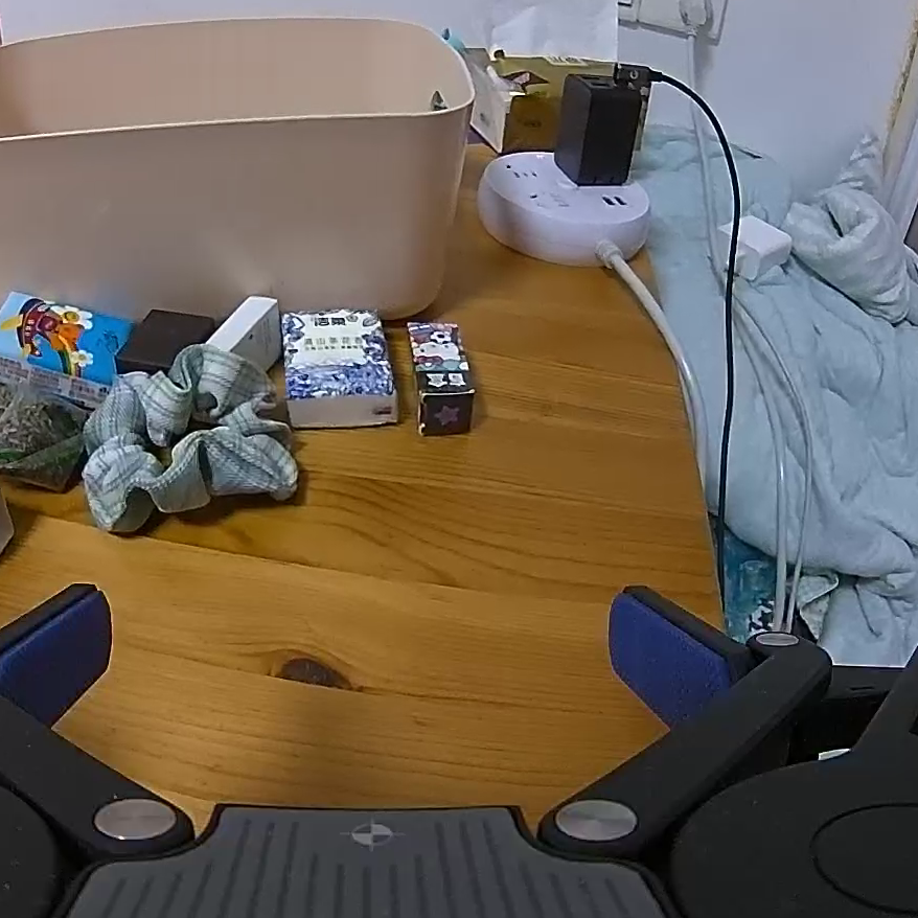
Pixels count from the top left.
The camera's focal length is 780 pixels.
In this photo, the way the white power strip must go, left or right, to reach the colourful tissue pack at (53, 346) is left.
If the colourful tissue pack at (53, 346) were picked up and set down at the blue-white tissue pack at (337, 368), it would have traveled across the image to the right.
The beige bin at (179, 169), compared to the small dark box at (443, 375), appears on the left side in the image.
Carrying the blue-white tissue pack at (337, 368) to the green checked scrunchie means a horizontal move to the left in the frame.
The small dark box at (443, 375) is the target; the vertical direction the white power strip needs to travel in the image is down.
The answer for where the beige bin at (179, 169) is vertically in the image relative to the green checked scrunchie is up.
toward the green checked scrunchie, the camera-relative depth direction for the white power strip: closer
